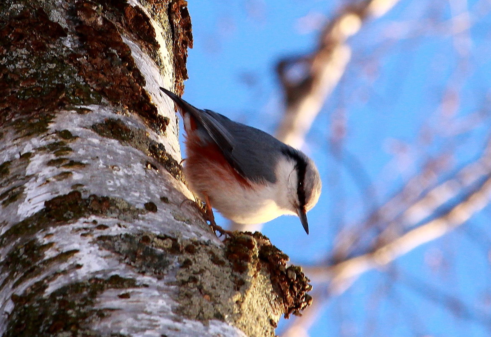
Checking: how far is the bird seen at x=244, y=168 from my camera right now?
49.1 centimeters

